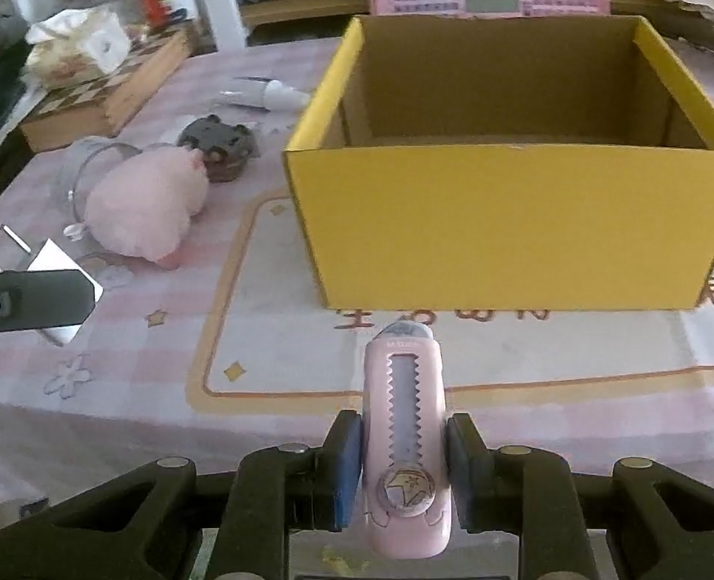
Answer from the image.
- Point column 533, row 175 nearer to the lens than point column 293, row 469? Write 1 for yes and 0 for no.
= 0
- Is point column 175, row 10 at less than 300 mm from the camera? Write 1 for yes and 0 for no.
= 0
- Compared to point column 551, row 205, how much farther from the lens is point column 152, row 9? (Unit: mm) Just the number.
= 453
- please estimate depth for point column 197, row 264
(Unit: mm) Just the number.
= 403
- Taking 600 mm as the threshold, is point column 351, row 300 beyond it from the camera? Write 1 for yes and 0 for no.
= 0
